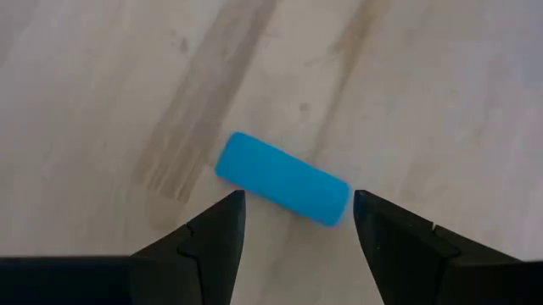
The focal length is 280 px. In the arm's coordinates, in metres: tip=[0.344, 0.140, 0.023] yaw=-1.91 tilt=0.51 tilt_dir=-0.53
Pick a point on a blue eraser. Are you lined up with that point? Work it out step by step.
Blue eraser: pixel (276, 176)
Going straight down, the gripper lands at: (293, 200)
Offset right in the image ≈ -0.008 m
Offset up in the image ≈ 0.010 m
Image right, in the arm's axes = (cos(yaw), sin(yaw)) = (cos(-1.91), sin(-1.91)) = (-0.333, -0.943)
Image up, in the arm's axes = (-sin(yaw), cos(yaw)) = (0.943, -0.333)
Move = offset right × image right + offset up × image up = -0.008 × (-0.333, -0.943) + 0.010 × (0.943, -0.333) = (0.012, 0.004) m
Target = tip + move = (0.344, 0.140) + (0.012, 0.004) = (0.356, 0.144) m
Length of the move = √(0.012² + 0.004²) = 0.013 m
Lined up (within 0.02 m)? 0.013 < 0.02, so yes
